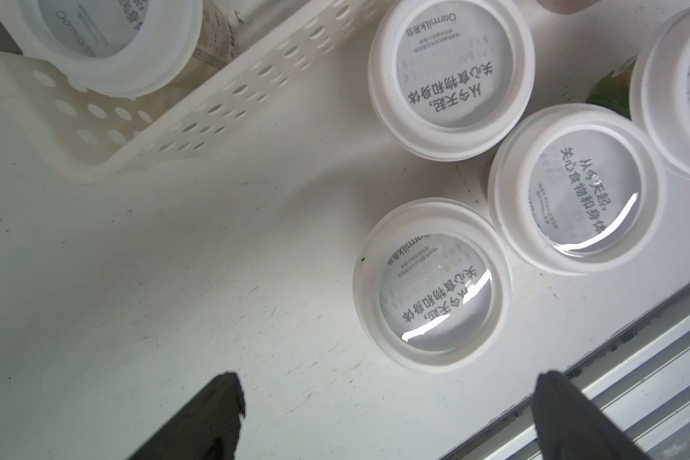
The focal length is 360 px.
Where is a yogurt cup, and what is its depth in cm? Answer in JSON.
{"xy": [451, 54], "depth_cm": 15.3}
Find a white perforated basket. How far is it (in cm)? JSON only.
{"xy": [95, 134], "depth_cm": 15.6}
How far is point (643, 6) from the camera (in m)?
0.216
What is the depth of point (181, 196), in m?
0.225
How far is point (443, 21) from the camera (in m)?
0.151
